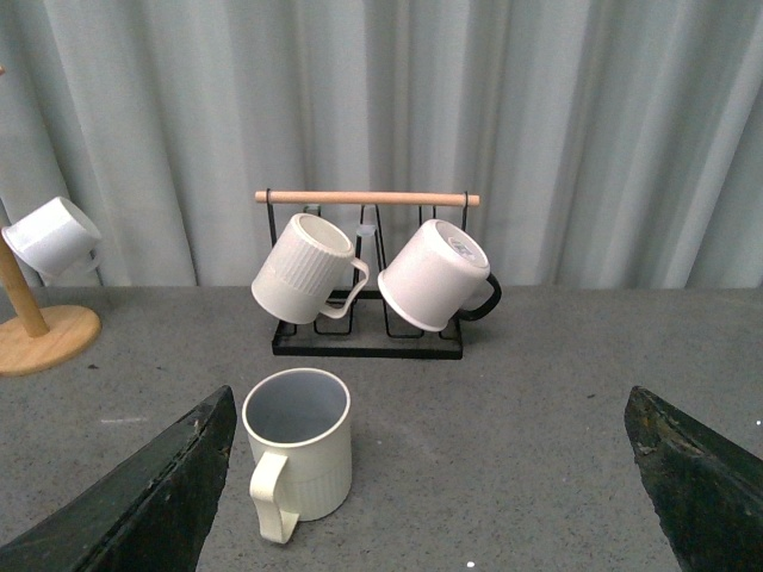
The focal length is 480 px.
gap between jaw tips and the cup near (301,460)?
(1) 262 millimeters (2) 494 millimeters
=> 1
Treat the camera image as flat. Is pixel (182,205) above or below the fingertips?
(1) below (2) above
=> 2
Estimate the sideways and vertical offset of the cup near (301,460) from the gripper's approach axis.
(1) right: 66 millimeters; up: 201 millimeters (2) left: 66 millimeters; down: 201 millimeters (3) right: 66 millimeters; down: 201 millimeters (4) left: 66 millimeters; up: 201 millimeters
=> 2
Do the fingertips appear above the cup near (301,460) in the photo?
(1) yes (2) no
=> 1
